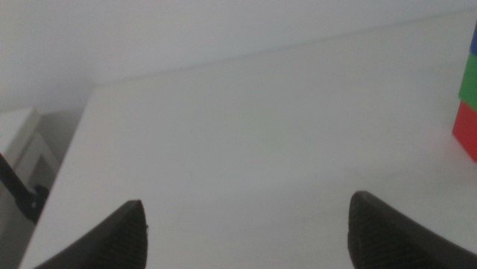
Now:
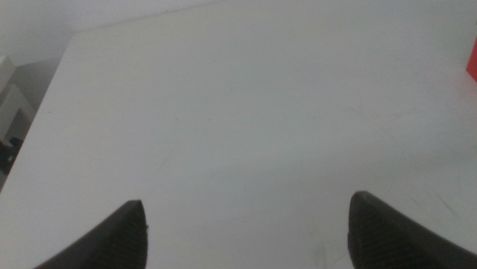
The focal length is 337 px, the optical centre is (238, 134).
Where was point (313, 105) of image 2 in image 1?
[314, 164]
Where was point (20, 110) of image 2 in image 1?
[42, 156]
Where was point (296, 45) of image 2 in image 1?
[298, 104]
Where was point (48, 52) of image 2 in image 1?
[71, 103]
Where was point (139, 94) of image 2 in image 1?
[156, 148]
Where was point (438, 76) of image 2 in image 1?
[426, 139]
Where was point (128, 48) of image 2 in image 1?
[146, 103]
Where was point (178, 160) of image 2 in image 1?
[192, 214]
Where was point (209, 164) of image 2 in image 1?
[220, 219]
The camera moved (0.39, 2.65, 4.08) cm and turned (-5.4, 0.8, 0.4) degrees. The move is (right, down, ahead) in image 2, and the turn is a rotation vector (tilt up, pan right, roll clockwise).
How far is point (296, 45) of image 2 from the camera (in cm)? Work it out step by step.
Match in image 1: (298, 104)
Lens distortion: small
Without the rotation = (298, 104) rotated by (5.4, -0.8, -0.4) degrees = (294, 71)
Shift in y = 71 - 45 = 26 px
Pixels from centre = 71 - 134 = -63 px
Depth = (focal length · move down - pixels from centre · move ahead) / shift = (337 · 2.65 - (-63) · 4.08) / 26 = (893.05 - (-257.04)) / 26 = 1150.09 / 26 = 44.2 cm
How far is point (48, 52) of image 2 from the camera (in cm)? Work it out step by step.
Match in image 1: (71, 103)
Lens distortion: small
Without the rotation = (71, 103) rotated by (5.4, -0.8, -0.4) degrees = (63, 71)
Shift in y = 71 - 52 = 19 px
Pixels from centre = 71 - 134 = -63 px
Depth = (focal length · move down - pixels from centre · move ahead) / shift = (337 · 2.65 - (-63) · 4.08) / 19 = (893.05 - (-257.04)) / 19 = 1150.09 / 19 = 60.5 cm
